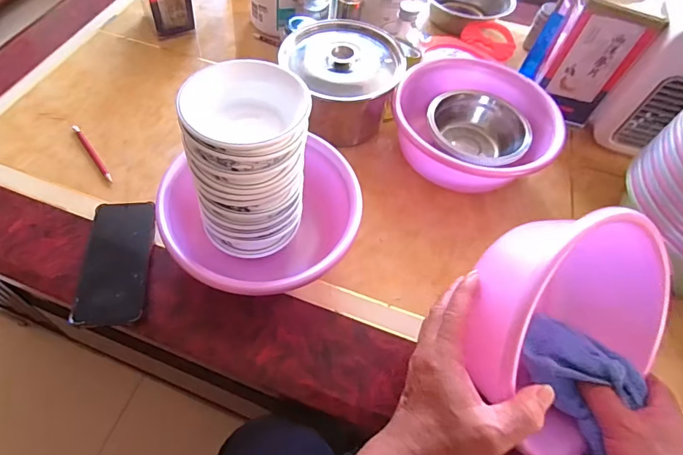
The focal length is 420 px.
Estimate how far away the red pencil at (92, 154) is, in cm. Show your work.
Edge pixels: (73, 125), (111, 183)
Physical span across the view ≈ 10.1 cm
Apparent span = sqrt((111 - 73)^2 + (183 - 125)^2) = 69 px
Depth = focal length * physical span / apparent span = 420 * 10.1 / 69 = 61.5 cm
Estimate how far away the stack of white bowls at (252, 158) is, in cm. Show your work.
Edge pixels: (243, 59), (243, 258)
Physical span across the view ≈ 20.8 cm
Apparent span = 258 - 59 = 199 px
Depth = focal length * physical span / apparent span = 420 * 20.8 / 199 = 43.9 cm
